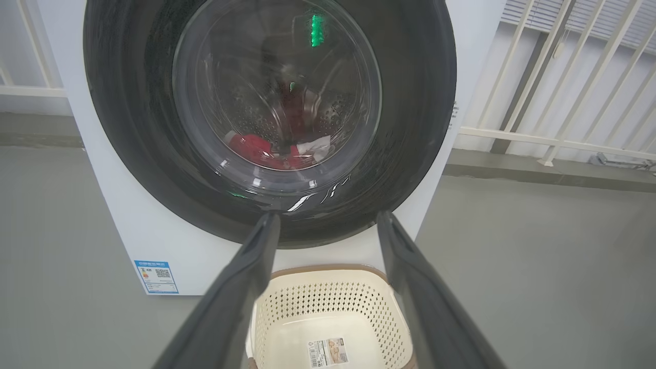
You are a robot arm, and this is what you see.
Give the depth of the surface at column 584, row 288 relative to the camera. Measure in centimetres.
roughly 70.0 cm

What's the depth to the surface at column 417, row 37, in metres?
roughly 0.289 m

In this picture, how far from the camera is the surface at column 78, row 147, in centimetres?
roughly 102.7 cm

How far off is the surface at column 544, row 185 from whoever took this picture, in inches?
roughly 48.1 in

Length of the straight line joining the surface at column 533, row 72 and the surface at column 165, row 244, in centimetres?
roughly 152.6 cm

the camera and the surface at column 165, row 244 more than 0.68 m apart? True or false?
false

